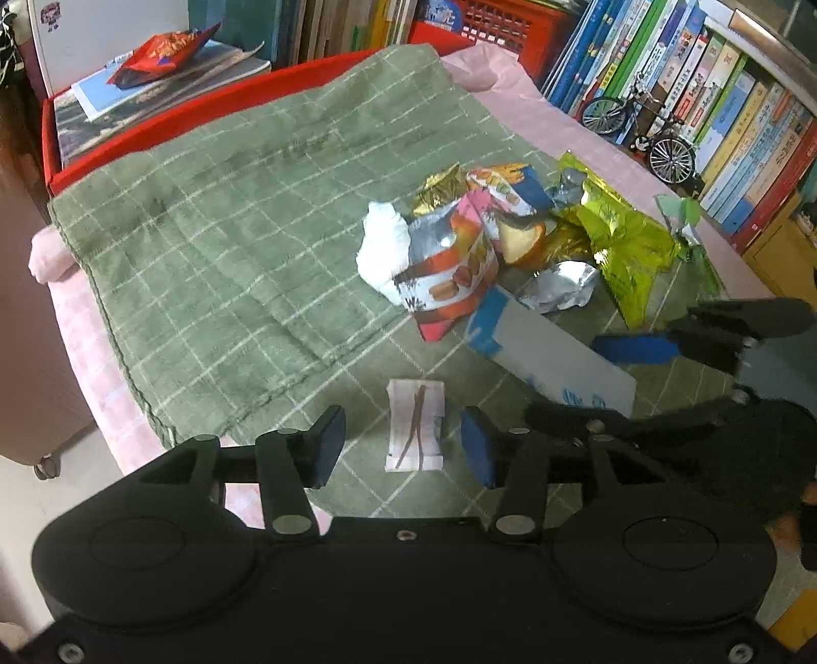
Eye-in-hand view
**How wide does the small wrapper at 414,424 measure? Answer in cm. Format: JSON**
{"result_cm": 2.6}

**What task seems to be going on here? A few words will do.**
Picking up scraps and wrappers

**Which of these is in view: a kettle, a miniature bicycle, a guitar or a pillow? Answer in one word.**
Bicycle

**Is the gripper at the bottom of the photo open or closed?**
The gripper is open, with a gap between its two fingertips.

